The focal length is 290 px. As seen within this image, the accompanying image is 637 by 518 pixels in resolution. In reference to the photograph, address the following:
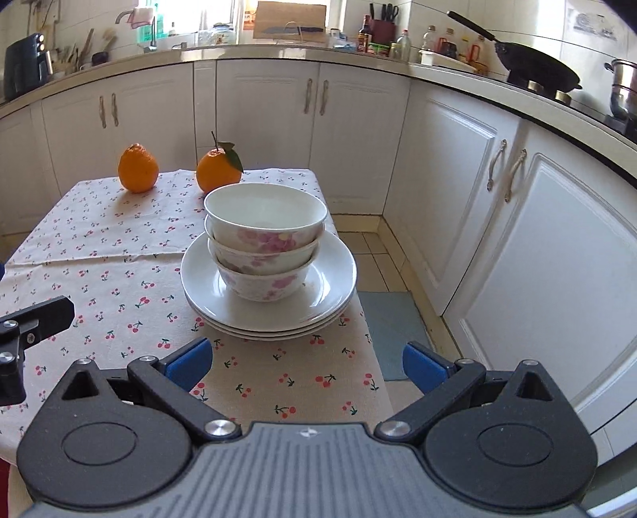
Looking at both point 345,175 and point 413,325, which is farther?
point 345,175

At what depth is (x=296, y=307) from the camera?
29.1cm

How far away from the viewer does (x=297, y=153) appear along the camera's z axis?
3.777 feet

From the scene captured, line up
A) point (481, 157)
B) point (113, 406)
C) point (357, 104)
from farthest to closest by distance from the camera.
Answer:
1. point (357, 104)
2. point (481, 157)
3. point (113, 406)

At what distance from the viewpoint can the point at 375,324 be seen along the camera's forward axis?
103.6 centimetres

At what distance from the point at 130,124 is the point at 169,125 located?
0.565 feet

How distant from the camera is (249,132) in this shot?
106.2 cm

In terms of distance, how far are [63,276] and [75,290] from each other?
47 mm

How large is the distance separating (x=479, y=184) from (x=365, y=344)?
0.652m

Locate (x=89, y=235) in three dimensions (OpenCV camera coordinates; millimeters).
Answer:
(-355, -62, 384)

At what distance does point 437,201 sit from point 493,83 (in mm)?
470

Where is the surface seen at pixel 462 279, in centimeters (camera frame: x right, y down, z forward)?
(46.7, 1.7, 81.4)

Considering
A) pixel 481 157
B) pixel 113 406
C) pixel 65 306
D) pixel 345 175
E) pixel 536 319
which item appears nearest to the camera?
pixel 113 406

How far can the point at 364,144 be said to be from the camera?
1151mm

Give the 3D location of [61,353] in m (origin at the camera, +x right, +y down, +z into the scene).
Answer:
(-0.265, 0.086, 0.227)

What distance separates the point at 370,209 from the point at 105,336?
1.298 metres

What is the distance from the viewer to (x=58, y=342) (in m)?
0.235

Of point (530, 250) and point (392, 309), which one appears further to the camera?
point (392, 309)

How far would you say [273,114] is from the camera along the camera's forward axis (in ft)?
3.375

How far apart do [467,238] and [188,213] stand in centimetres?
72.9

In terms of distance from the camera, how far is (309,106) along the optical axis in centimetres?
102.0

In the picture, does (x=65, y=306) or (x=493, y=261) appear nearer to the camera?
(x=65, y=306)

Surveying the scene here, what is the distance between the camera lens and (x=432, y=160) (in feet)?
3.038
